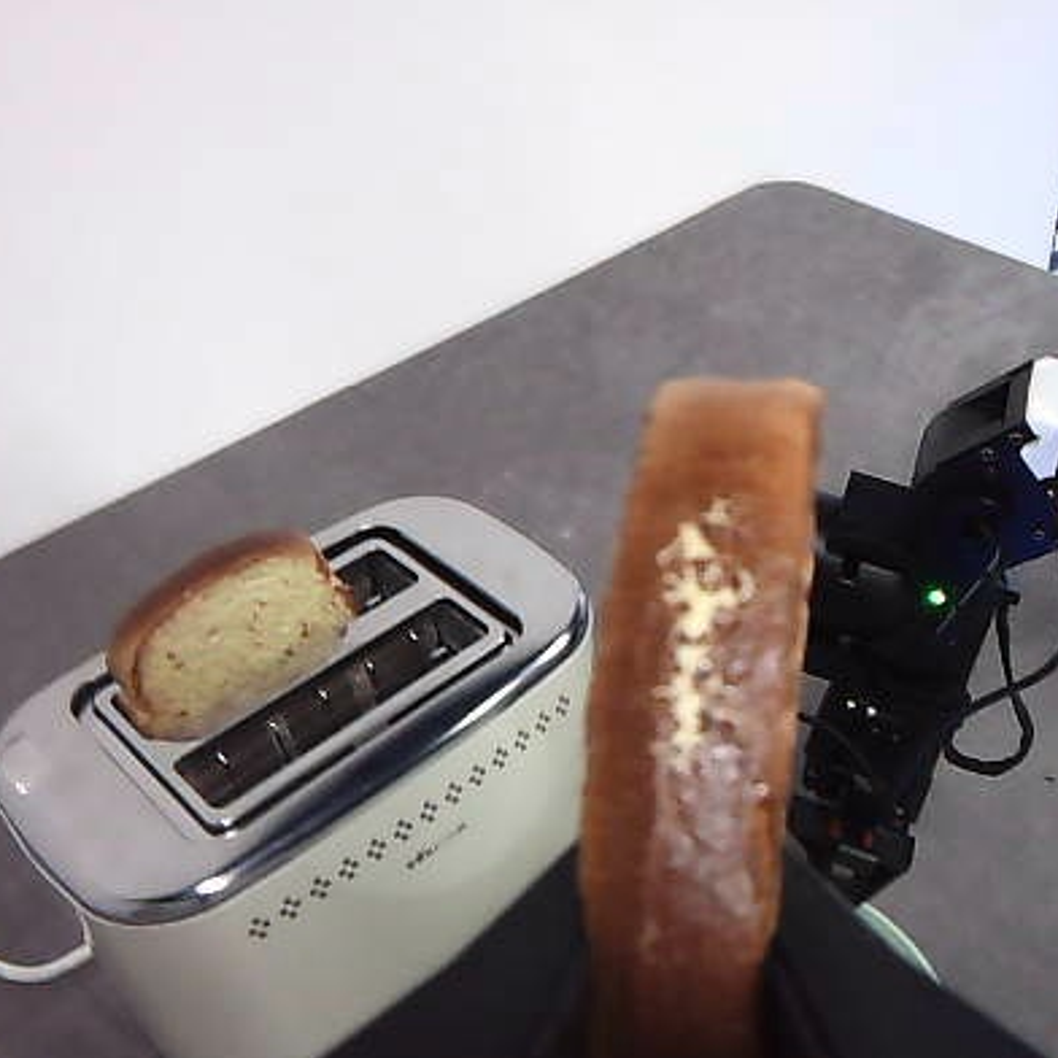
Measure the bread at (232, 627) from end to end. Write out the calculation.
Real size ~ 10.0 cm
Endpoints: (120, 697), (327, 570)
Size in pixels = sqrt((327 - 120)**2 + (697 - 570)**2) = 243 px
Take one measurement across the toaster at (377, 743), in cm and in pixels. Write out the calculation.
Real size ~ 23.6 cm
Endpoints: (91, 933), (587, 606)
Size in pixels = sqrt((587 - 91)**2 + (933 - 606)**2) = 594 px
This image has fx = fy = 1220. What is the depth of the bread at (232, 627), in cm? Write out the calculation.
Distance from the camera = focal length * real size / size in pixels = 1220 * 10.0 / 243 = 50.2 cm
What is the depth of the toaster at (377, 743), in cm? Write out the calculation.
Distance from the camera = focal length * real size / size in pixels = 1220 * 23.6 / 594 = 48.5 cm
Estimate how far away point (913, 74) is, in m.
1.401
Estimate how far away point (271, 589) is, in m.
0.534
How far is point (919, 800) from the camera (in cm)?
57.8
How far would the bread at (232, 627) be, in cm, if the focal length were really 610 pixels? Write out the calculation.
Distance from the camera = focal length * real size / size in pixels = 610 * 10.0 / 243 = 25.1 cm
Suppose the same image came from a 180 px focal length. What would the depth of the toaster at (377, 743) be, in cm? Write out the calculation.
Distance from the camera = focal length * real size / size in pixels = 180 * 23.6 / 594 = 7.2 cm
